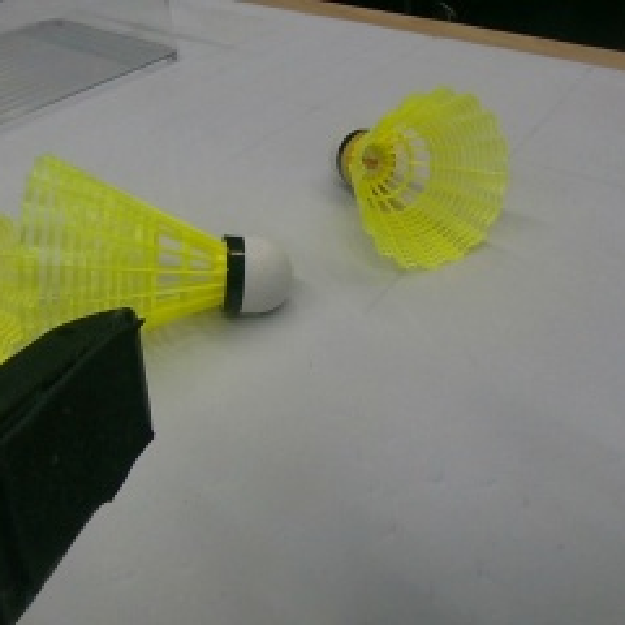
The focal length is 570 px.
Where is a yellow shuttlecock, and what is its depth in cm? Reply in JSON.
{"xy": [420, 165], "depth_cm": 23.7}
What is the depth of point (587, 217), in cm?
24.6
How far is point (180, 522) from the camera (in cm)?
14.6
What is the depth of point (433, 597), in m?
0.13
